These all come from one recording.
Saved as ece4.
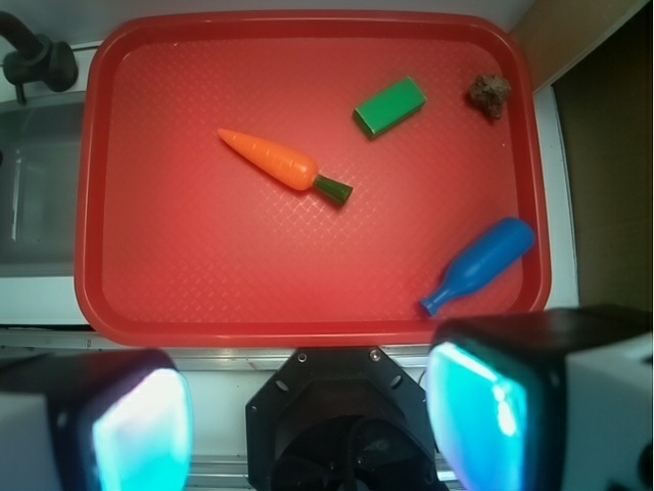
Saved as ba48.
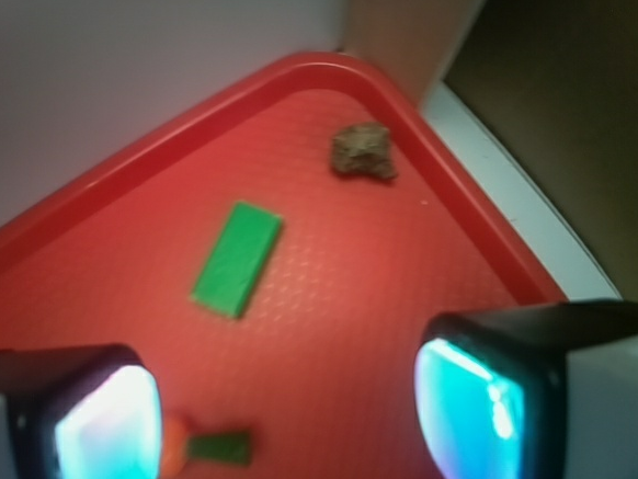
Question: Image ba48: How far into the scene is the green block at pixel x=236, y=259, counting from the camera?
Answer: 0.196 m

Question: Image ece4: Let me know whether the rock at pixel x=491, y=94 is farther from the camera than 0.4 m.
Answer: no

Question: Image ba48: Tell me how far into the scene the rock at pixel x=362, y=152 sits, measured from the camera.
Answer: 0.198 m

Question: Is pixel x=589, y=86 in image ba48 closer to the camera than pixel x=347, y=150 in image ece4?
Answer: yes

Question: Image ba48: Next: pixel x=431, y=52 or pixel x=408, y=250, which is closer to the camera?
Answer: pixel x=431, y=52

